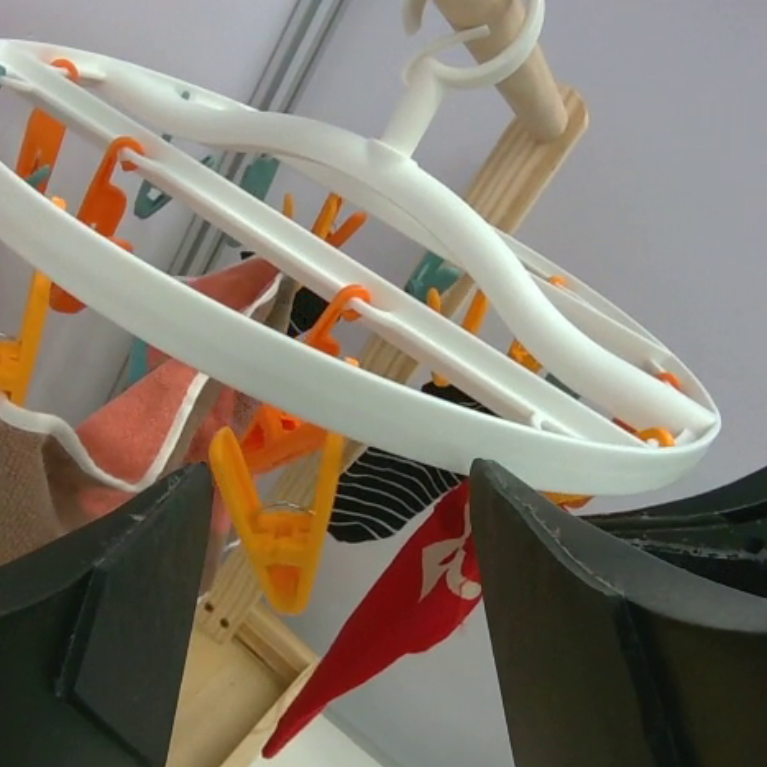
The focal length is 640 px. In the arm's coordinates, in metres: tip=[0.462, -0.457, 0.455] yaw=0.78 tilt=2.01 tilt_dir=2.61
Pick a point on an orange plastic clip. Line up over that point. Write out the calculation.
Orange plastic clip: pixel (280, 526)
Where the gripper would land: (337, 477)
Error right in the picture ≈ -0.003 m
Error up in the picture ≈ 0.017 m (measured in the arm's xy plane; from this camera angle, the point appears below the landing spot)
Picture right, in the arm's axes = (cos(yaw), sin(yaw)) = (cos(0.78), sin(0.78)) = (0.711, 0.703)
Picture up, in the arm's axes = (-sin(yaw), cos(yaw)) = (-0.703, 0.711)
Move = error right · picture right + error up · picture up = -0.003 · (0.711, 0.703) + 0.017 · (-0.703, 0.711) = (-0.014, 0.010) m
Target = tip + move = (0.462, -0.457) + (-0.014, 0.010) = (0.448, -0.447) m
Length of the move = √((-0.014)² + 0.010²) = 0.017 m
Already lined up (within 0.02 m)? 0.017 < 0.02, so yes
